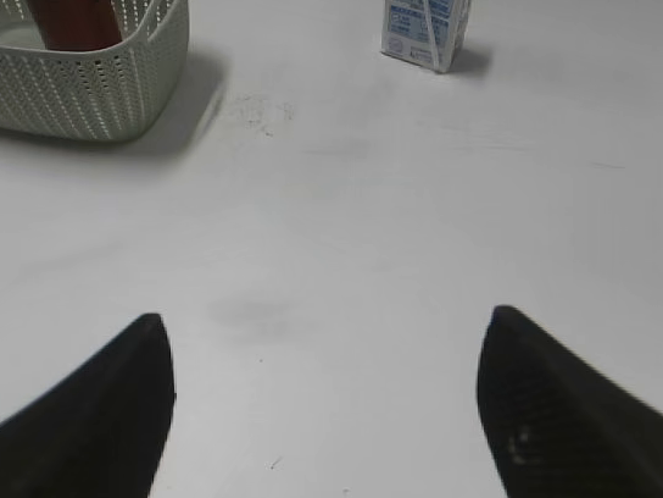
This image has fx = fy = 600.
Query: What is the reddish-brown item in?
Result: A grey woven-look basket
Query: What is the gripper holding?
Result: The gripper isn't holding anything.
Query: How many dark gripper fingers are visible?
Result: Two
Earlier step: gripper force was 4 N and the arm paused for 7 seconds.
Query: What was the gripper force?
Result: The gripper force was 4 N.
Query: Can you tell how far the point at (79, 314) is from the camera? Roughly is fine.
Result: 36 centimeters
